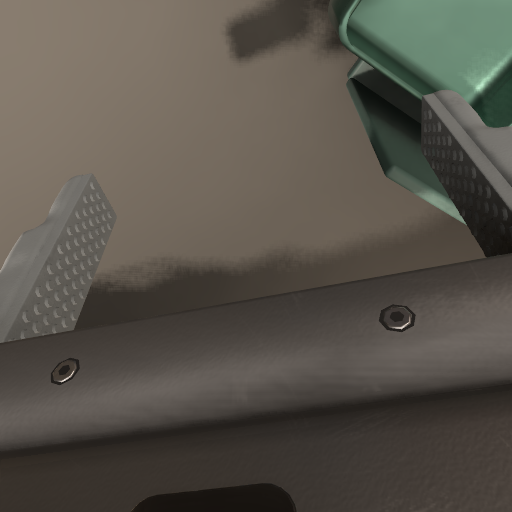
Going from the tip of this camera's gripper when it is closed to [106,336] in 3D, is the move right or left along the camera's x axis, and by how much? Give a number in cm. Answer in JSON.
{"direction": "left", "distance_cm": 2.4}

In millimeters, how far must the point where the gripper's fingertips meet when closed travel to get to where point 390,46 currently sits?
120

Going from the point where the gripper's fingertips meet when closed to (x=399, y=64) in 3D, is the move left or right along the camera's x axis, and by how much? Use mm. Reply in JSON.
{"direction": "right", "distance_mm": 73}

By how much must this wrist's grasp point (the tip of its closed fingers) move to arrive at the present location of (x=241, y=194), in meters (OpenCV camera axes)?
(-0.010, -0.011, 0.155)

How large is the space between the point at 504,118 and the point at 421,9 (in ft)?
0.21

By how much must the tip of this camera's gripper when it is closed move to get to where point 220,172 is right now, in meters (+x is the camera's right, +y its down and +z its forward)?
(-0.023, -0.024, 0.143)

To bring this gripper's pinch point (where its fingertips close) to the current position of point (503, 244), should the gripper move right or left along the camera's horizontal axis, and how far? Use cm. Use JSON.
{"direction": "right", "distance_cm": 5.4}

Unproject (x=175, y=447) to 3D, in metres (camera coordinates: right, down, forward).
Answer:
(-0.010, 0.023, 0.053)

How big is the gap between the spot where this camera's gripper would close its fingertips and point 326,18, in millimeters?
130

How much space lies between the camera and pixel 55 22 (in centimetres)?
23.1

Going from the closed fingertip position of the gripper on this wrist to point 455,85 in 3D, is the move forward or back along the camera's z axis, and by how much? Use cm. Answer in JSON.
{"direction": "forward", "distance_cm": 8.1}

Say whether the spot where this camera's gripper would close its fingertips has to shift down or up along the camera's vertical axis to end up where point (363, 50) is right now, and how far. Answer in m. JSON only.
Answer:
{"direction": "up", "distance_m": 0.056}

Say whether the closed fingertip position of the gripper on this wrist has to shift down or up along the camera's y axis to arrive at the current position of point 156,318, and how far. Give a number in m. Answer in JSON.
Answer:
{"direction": "down", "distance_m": 0.043}

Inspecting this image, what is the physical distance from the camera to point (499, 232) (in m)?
0.09

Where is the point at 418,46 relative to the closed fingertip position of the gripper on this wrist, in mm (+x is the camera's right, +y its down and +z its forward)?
(82, -72, 68)

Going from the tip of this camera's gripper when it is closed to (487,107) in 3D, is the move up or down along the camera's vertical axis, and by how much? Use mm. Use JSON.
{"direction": "up", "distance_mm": 44}

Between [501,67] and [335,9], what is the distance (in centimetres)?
9.8

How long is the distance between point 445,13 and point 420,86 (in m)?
0.04

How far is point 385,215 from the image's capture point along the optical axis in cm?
31.7

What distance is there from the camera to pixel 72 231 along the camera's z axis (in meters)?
0.13
